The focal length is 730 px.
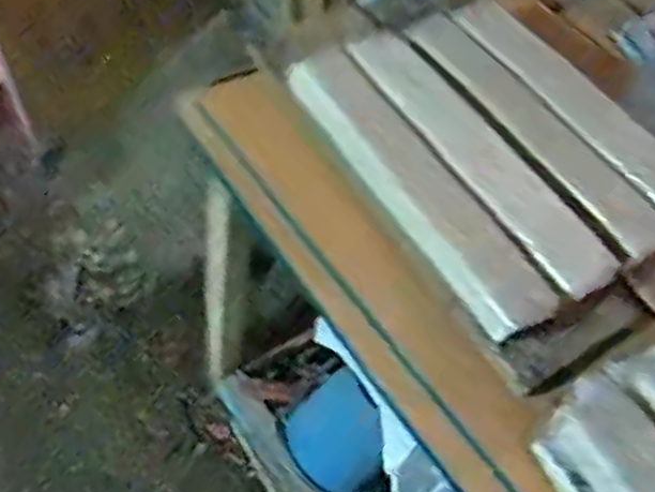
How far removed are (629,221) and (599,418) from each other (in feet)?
0.981

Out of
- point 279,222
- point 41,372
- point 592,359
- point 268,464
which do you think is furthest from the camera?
point 41,372

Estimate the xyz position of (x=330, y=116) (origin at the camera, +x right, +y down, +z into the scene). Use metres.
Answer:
(0.003, -0.141, 0.791)

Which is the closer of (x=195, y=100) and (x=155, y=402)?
(x=195, y=100)

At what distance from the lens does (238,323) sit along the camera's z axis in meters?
1.385

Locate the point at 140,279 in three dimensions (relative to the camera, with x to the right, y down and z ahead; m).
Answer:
(-0.487, 0.086, 1.896)

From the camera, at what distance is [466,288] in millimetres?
679

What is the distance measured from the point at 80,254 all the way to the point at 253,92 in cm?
108.3

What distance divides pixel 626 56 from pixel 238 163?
60.2 cm

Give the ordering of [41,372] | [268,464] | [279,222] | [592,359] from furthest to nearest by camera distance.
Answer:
1. [41,372]
2. [268,464]
3. [279,222]
4. [592,359]

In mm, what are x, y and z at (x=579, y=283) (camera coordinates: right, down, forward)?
(241, 36, 709)

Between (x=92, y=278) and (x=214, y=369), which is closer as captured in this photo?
(x=214, y=369)

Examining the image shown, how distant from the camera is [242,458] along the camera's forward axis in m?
1.392

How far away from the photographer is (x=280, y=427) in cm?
137.7

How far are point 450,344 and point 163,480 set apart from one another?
90.3 centimetres

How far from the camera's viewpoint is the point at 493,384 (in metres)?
0.684

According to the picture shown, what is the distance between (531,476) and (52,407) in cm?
112.8

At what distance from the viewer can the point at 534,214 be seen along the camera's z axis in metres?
0.740

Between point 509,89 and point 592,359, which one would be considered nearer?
point 592,359

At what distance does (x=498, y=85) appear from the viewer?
84.6 centimetres

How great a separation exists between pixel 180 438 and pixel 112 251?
0.609 meters

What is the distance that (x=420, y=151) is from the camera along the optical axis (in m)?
0.757

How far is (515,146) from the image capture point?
79.2 centimetres
